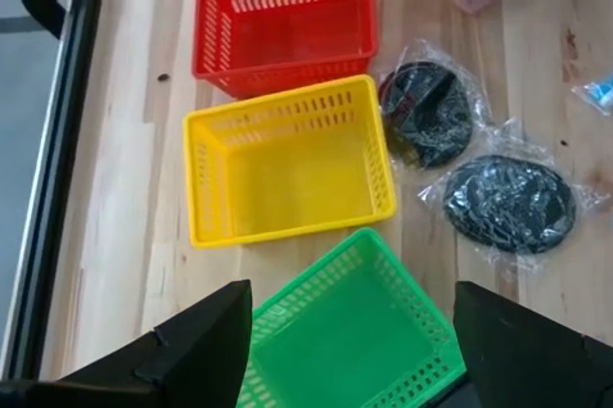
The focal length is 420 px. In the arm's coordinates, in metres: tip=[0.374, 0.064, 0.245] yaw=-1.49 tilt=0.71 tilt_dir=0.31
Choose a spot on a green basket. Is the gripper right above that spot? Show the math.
Green basket: pixel (346, 339)
Where the gripper would land: (388, 358)
Offset right in the picture ≈ -0.032 m
Offset up in the picture ≈ 0.015 m
Picture right, in the arm's axes = (cos(yaw), sin(yaw)) = (cos(-1.49), sin(-1.49)) = (0.081, -0.997)
Picture up, in the arm's axes = (-sin(yaw), cos(yaw)) = (0.997, 0.081)
Move = offset right × picture right + offset up × picture up = -0.032 × (0.081, -0.997) + 0.015 × (0.997, 0.081) = (0.012, 0.033) m
Target = tip + move = (0.374, 0.064) + (0.012, 0.033) = (0.386, 0.097) m
Length of the move = √(0.012² + 0.033²) = 0.035 m
Lined up (within 0.02 m)? 0.035 ≥ 0.02, so no
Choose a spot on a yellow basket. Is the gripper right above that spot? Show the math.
Yellow basket: pixel (289, 159)
Where the gripper would land: (388, 358)
Offset right in the picture ≈ -0.075 m
Offset up in the picture ≈ 0.168 m
Picture right, in the arm's axes = (cos(yaw), sin(yaw)) = (cos(-1.49), sin(-1.49)) = (0.081, -0.997)
Picture up, in the arm's axes = (-sin(yaw), cos(yaw)) = (0.997, 0.081)
Move = offset right × picture right + offset up × picture up = -0.075 × (0.081, -0.997) + 0.168 × (0.997, 0.081) = (0.161, 0.088) m
Target = tip + move = (0.374, 0.064) + (0.161, 0.088) = (0.535, 0.152) m
Length of the move = √(0.161² + 0.088²) = 0.183 m
Lined up (within 0.02 m)? 0.183 ≥ 0.02, so no
